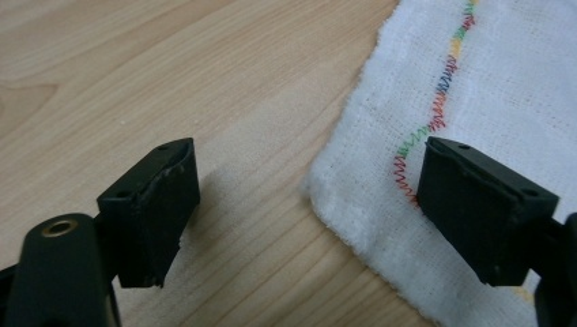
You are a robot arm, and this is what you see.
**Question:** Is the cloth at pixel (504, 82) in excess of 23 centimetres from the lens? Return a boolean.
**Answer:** False

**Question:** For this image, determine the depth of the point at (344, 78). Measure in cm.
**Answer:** Approximately 12 centimetres.

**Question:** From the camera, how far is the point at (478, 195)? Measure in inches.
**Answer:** Approximately 3 inches.

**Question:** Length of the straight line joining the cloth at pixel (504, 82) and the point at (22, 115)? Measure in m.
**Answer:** Approximately 0.20 metres.

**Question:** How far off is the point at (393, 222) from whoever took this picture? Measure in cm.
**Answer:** Approximately 10 centimetres.

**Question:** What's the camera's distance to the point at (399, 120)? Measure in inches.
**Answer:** Approximately 5 inches.

